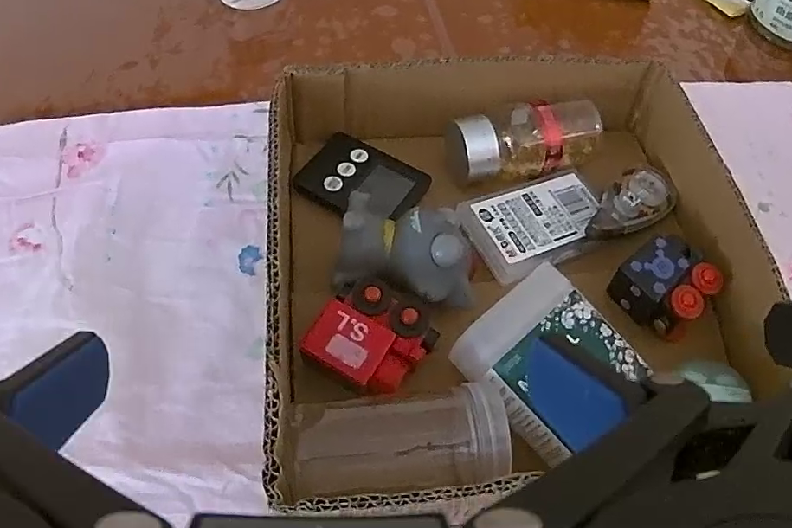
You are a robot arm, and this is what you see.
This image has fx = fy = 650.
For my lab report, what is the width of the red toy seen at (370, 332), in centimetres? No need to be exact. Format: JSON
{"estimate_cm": 5}

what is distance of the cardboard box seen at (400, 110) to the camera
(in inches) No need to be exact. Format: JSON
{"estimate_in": 15}

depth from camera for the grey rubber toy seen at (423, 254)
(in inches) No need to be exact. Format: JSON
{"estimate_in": 12}

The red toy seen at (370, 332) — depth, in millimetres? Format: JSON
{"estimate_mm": 284}

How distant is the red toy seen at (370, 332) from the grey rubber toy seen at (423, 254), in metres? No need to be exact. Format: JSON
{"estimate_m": 0.05}

